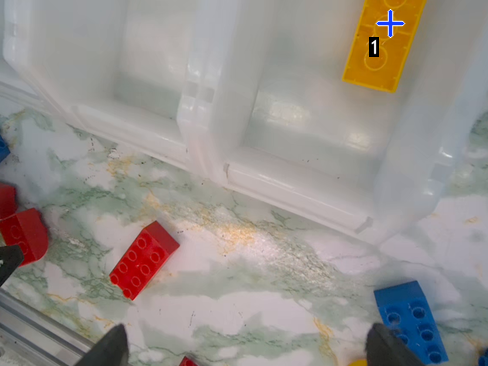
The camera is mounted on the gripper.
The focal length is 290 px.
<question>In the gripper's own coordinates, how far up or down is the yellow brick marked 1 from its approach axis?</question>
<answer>Up by 8.7 centimetres</answer>
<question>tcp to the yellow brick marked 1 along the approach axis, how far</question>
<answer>12.1 centimetres</answer>
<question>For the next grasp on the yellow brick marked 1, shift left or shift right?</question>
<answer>Right</answer>
